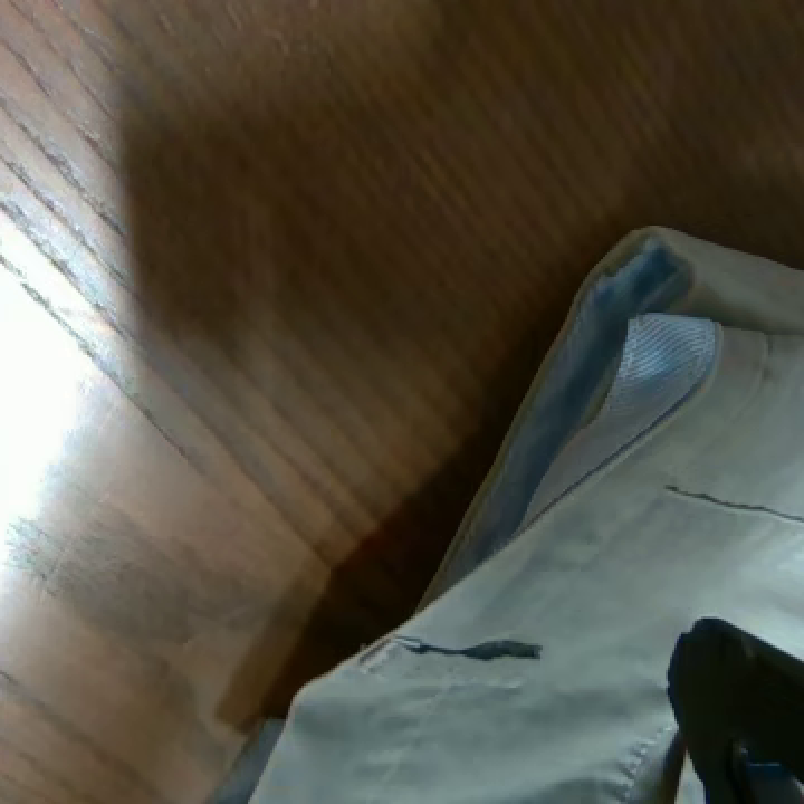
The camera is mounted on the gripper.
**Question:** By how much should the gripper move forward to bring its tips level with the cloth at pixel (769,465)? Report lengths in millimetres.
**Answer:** 89

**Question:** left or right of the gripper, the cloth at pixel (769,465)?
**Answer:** right

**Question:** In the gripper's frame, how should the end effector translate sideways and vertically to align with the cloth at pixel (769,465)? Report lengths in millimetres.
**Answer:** 112 right; 24 down

